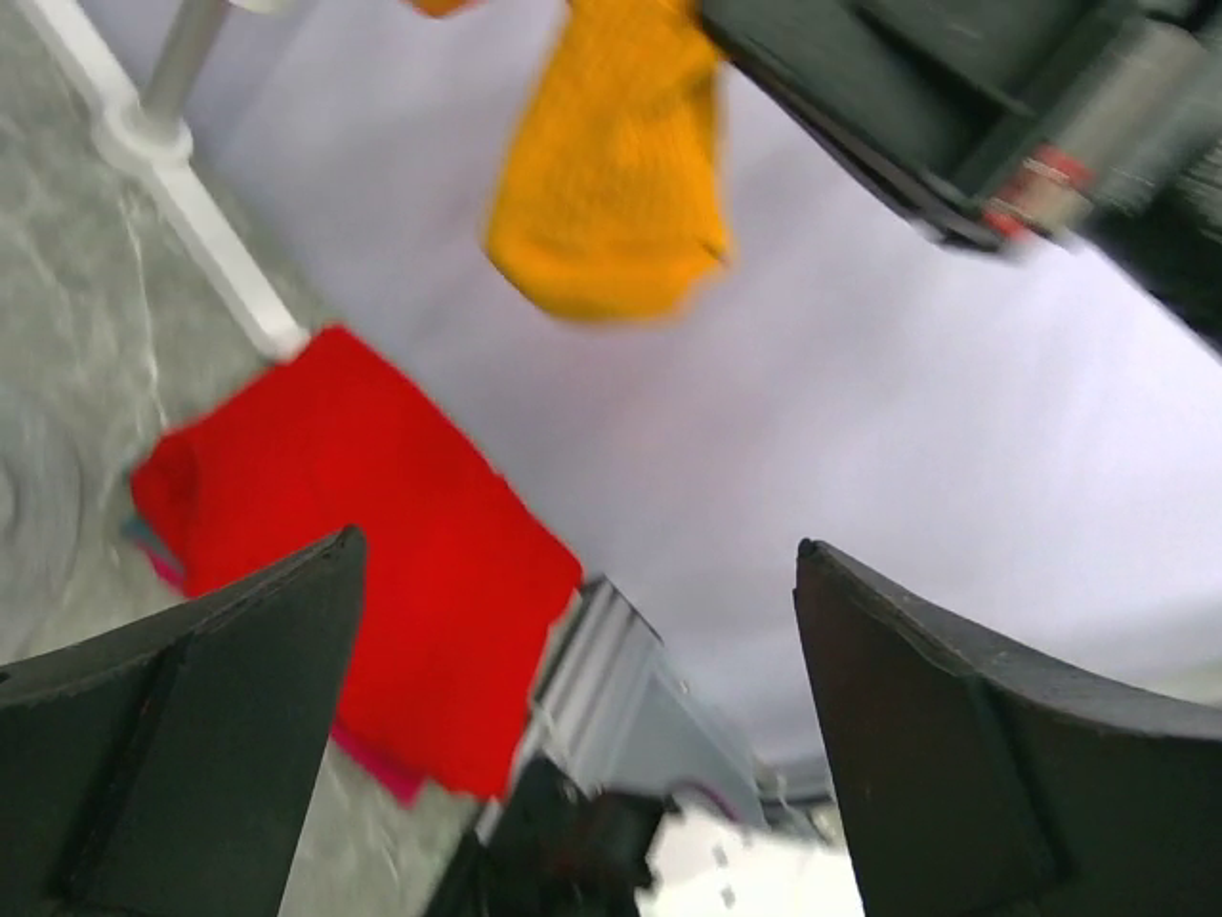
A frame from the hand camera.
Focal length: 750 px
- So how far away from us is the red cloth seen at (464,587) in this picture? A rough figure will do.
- 525 mm
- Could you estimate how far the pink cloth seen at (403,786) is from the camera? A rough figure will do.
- 475 mm
